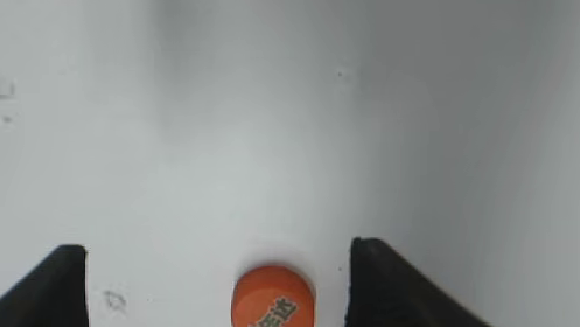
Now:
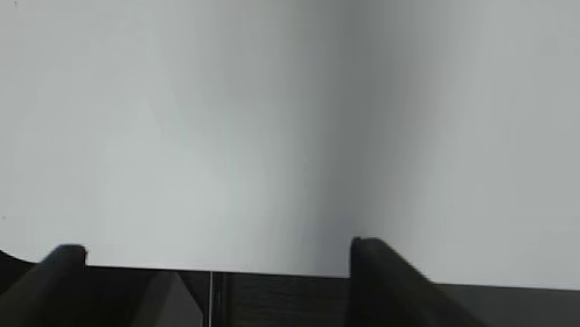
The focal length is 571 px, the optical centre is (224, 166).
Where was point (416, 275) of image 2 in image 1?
on the gripper
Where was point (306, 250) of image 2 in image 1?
out of view
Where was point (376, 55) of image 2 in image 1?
out of view
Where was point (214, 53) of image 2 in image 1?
out of view
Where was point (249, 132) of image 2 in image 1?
out of view
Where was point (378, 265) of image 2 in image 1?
on the gripper
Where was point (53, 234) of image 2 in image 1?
out of view
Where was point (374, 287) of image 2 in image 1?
on the gripper
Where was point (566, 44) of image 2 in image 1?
out of view
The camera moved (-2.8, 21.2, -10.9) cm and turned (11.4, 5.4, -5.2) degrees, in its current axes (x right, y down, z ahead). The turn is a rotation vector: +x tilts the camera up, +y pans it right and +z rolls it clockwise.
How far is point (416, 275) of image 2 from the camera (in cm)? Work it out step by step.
In image 1: it moves with the camera, so can't triangulate
Depth by eye ≈ 10.1 cm
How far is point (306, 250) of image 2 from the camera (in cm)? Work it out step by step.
In image 1: out of view, so can't triangulate
Depth by eye ≈ 33.2 cm
